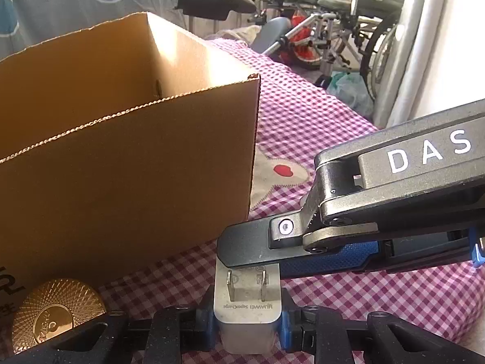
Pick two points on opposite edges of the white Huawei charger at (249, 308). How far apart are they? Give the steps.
Real size ~ 2.7 cm
Edges: (213, 306), (282, 310)
Size in pixels = sqrt((282 - 213)**2 + (310 - 306)**2) = 69 px
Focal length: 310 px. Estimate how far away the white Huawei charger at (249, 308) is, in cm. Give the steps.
Depth = focal length * real size / size in pixels = 310 * 2.7 / 69 = 12.1 cm
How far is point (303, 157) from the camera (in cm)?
26.8
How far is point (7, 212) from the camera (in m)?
0.10
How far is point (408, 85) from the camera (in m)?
0.91
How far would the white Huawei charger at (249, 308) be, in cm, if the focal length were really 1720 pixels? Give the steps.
Depth = focal length * real size / size in pixels = 1720 * 2.7 / 69 = 67.3 cm
